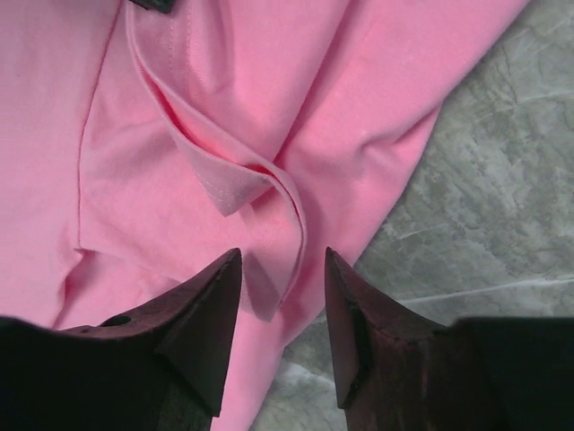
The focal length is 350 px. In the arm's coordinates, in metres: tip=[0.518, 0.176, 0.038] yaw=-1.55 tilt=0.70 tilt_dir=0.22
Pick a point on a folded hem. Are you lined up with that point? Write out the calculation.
Folded hem: pixel (289, 199)
Going straight down, the gripper lands at: (284, 253)
Offset right in the image ≈ 0.004 m
Offset up in the image ≈ 0.025 m
Image right, in the arm's axes = (cos(yaw), sin(yaw)) = (cos(-1.55), sin(-1.55)) = (0.021, -1.000)
Image up, in the arm's axes = (-sin(yaw), cos(yaw)) = (1.000, 0.021)
Move = offset right × image right + offset up × image up = 0.004 × (0.021, -1.000) + 0.025 × (1.000, 0.021) = (0.025, -0.003) m
New position = tip + move = (0.518, 0.176) + (0.025, -0.003) = (0.543, 0.173) m
Length of the move = √(0.025² + (-0.003)²) = 0.025 m
Lined up (within 0.02 m)? 0.025 ≥ 0.02, so no
